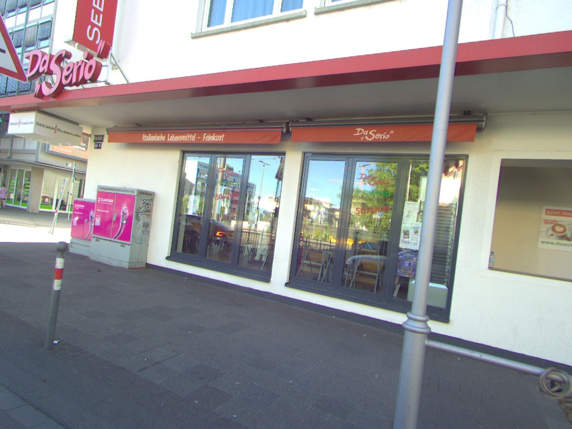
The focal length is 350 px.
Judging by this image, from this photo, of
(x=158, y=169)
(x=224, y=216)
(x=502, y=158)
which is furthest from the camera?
(x=224, y=216)

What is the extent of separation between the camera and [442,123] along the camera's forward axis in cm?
207

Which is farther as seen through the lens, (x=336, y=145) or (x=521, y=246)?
(x=521, y=246)

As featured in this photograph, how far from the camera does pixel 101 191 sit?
814cm

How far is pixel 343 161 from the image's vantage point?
20.4ft

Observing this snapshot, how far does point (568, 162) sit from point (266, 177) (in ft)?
43.0

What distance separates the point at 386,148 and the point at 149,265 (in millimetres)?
5671

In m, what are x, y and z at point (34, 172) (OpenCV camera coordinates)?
(-17.31, -2.81, 23.55)

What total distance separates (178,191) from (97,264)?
2464mm

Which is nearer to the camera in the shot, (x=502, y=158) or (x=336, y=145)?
(x=502, y=158)

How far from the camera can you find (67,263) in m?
7.44

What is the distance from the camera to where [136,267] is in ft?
25.5

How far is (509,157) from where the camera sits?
16.7 ft

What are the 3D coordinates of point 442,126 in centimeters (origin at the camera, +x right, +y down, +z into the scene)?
(88, -48, 205)

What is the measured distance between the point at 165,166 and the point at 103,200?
169 cm

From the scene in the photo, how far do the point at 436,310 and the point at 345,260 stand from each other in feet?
5.08

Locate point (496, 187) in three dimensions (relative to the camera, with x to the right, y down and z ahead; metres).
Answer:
(2.94, -0.37, 5.11)

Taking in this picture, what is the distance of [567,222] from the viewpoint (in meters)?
6.38

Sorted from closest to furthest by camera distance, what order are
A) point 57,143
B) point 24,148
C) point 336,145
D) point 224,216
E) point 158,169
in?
1. point 336,145
2. point 158,169
3. point 57,143
4. point 224,216
5. point 24,148

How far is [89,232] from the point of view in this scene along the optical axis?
8523 millimetres

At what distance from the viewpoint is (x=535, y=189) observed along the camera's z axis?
6.62 meters

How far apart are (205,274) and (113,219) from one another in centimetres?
263

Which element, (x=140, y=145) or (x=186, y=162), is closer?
(x=186, y=162)
